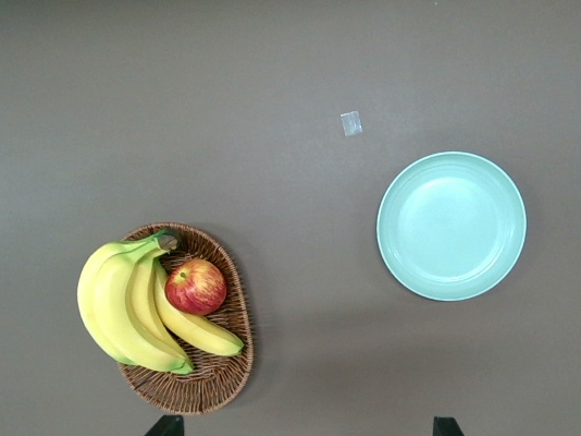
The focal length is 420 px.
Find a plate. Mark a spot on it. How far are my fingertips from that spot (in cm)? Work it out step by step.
Where the fingertips would meet: pixel (309, 426), depth ≈ 16.4 cm
Plate: pixel (453, 215), depth ≈ 57.3 cm
Forward = object depth − fingertip depth = 57.3 − 16.4 = 40.9 cm
Right of the fingertips ≈ 16.9 cm
Down from the fingertips ≈ -13.2 cm
Distance = √(forward² + right² + down²) = √(40.9² + 16.9² + (-13.2)²) = 46.2 cm
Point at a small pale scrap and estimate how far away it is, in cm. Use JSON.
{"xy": [350, 119], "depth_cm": 56.8}
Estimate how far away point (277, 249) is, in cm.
59.8
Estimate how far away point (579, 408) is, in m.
0.603
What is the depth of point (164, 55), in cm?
57.0
